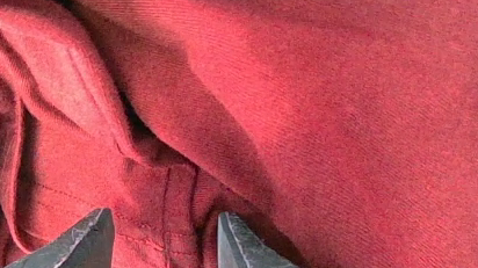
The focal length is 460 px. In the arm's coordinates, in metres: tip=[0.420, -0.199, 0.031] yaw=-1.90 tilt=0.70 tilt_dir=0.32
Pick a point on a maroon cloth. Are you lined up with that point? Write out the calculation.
Maroon cloth: pixel (375, 96)
Going straight down, the gripper lands at: (162, 221)
Gap right in the picture: about 0.058 m
Gap up in the picture: about 0.044 m
Picture right, in the arm's axes = (cos(yaw), sin(yaw)) = (cos(-1.90), sin(-1.90)) = (-0.323, -0.946)
Picture up, in the arm's axes = (-sin(yaw), cos(yaw)) = (0.946, -0.323)
Move = gap right * picture right + gap up * picture up = 0.058 * (-0.323, -0.946) + 0.044 * (0.946, -0.323) = (0.023, -0.069) m
Goal = tip + move = (0.420, -0.199) + (0.023, -0.069) = (0.443, -0.268) m
Length of the move = sqrt(0.023^2 + (-0.069)^2) = 0.073 m
Lined up (within 0.02 m)? 0.073 >= 0.02, so no
